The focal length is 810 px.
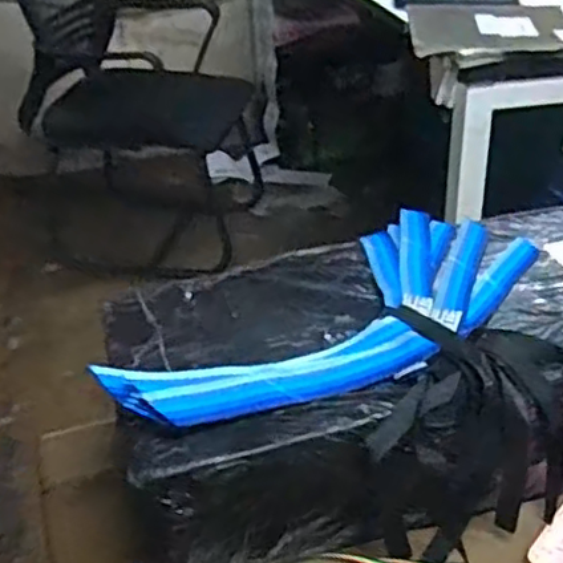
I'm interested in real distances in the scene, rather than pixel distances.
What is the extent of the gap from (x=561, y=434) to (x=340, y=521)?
162mm

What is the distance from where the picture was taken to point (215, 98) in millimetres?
2665

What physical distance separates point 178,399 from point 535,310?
0.260 meters

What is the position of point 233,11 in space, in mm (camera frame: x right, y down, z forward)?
(-139, -862, 2831)

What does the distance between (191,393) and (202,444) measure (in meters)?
0.031

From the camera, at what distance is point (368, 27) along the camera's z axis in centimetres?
264.2

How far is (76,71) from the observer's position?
2406 mm

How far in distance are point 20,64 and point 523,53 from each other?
1.828 metres

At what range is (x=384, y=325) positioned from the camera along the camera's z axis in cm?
54.2

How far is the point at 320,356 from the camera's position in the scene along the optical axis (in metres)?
0.528

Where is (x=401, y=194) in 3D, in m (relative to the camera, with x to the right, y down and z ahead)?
(0.424, -0.296, 2.848)

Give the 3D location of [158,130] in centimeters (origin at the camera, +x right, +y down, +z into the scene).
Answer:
(-37.7, -46.7, 277.2)

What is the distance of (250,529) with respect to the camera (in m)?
0.524

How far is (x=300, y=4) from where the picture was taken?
2.612 m

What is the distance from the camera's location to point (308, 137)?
9.334ft

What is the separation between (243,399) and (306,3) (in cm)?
229.7

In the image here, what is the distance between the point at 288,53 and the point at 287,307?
2219 millimetres

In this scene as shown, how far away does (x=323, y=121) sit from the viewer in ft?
9.210
